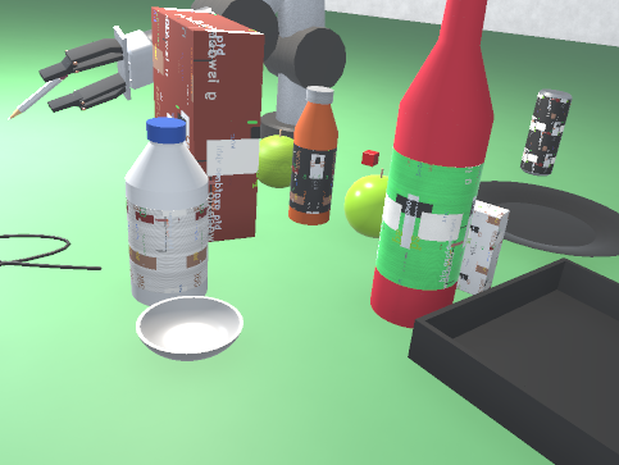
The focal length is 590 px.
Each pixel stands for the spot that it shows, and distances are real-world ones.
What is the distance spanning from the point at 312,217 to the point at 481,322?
25.0 cm

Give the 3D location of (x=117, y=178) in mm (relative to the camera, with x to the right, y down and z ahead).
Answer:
(-244, -68, 776)

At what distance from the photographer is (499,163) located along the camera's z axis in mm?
1003

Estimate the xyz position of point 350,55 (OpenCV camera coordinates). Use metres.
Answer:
(0.139, -0.589, 1.981)

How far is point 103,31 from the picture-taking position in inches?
74.29

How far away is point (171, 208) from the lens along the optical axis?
0.47 metres

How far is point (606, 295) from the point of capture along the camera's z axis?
21.66 inches

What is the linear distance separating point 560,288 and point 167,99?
465 mm

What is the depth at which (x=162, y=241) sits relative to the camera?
19.11 inches

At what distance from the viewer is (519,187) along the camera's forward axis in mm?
849

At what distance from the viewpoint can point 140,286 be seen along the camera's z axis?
0.51 m

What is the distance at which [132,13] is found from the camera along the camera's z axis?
7.825ft

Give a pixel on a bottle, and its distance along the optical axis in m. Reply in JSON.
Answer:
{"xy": [437, 156], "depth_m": 0.447}
